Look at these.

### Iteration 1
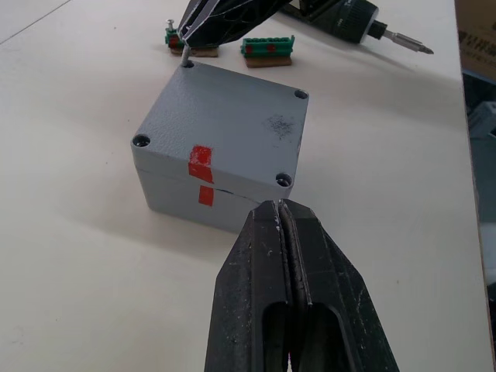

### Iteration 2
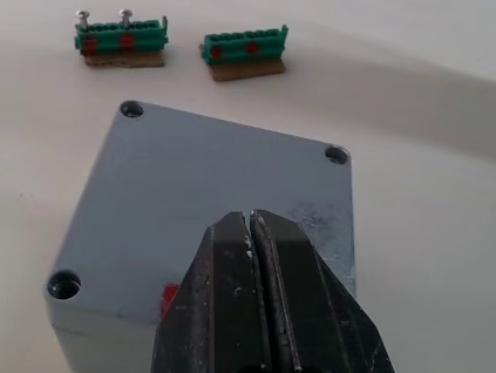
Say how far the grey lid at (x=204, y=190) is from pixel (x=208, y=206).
0.6 cm
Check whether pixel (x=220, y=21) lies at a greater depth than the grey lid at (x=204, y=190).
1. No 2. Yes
2.
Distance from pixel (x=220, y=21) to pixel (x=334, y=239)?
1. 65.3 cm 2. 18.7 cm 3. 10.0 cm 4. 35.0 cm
2.
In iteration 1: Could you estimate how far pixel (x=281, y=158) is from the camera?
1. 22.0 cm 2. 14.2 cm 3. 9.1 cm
2.
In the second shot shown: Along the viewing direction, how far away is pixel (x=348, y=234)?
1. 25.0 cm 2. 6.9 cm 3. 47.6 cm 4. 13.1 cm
4.
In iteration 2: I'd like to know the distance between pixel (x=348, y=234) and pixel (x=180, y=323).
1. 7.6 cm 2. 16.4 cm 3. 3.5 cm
1.
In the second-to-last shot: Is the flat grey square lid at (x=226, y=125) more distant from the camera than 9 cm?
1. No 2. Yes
2.
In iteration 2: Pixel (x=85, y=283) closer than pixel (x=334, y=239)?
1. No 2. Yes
2.
